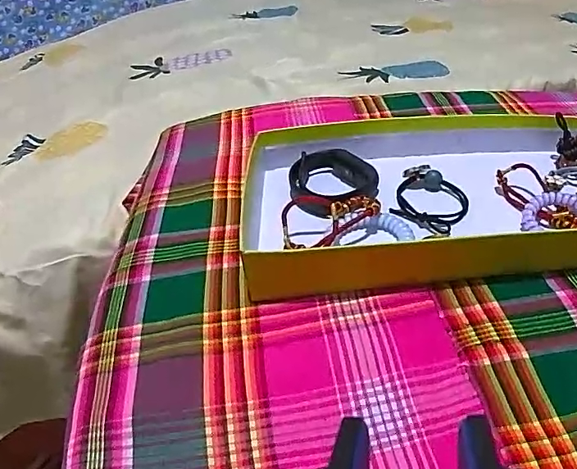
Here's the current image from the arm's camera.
Q1. The spot at (55, 337) — depth, in cm?
A1. 48.5 centimetres

Q2. nearer the camera? the spot at (542, 108) or the spot at (499, 428)
A2. The spot at (499, 428)

Q3. Report the depth value at the spot at (152, 59). Use cm.
A3. 96.9 centimetres

Q4. What's the depth of the spot at (235, 129) in this frame, in cm?
A4. 45.8 centimetres

Q5. Work out whether the spot at (565, 443) or the spot at (242, 18) is the more distant one.
A5. The spot at (242, 18)

Q6. need distance the spot at (542, 108) to the spot at (565, 443)
Use cm.
A6. 36.8 centimetres

Q7. How far is it from the spot at (235, 129) over to the spot at (55, 337), in cm?
A7. 28.0 centimetres

